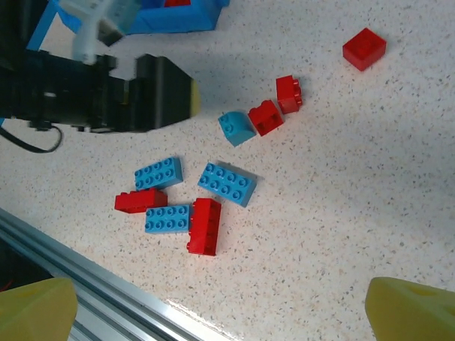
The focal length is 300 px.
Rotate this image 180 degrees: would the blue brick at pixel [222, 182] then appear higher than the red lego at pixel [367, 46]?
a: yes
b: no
a
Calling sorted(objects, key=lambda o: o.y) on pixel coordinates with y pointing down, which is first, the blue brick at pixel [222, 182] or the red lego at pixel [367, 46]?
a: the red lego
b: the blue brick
a
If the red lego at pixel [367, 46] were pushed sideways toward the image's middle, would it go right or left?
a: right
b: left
b
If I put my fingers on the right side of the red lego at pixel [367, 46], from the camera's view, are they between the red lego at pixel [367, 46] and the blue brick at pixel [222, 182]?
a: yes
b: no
b
